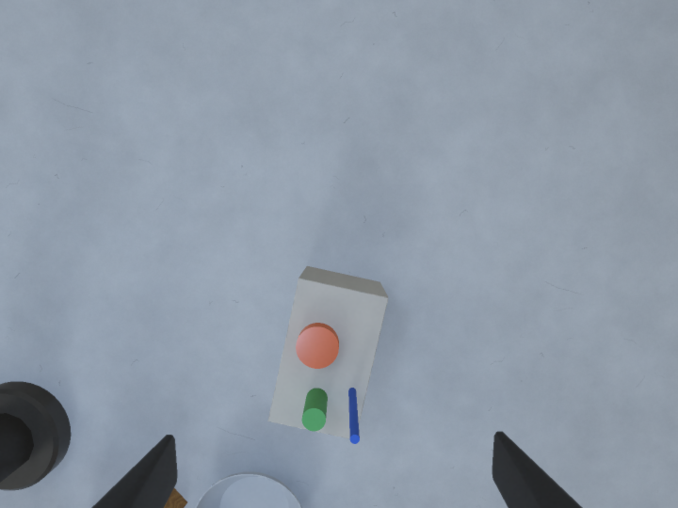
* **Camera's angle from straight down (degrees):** 5
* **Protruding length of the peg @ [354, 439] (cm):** 6.9
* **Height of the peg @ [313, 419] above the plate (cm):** 3.4
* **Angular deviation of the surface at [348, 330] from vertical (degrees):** 90
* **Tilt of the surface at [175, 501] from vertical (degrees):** 24
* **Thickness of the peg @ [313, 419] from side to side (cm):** 1.5
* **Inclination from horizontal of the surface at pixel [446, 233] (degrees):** 0
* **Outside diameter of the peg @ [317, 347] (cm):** 2.9
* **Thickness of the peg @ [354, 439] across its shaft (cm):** 0.5
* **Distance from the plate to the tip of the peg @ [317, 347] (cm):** 1.1
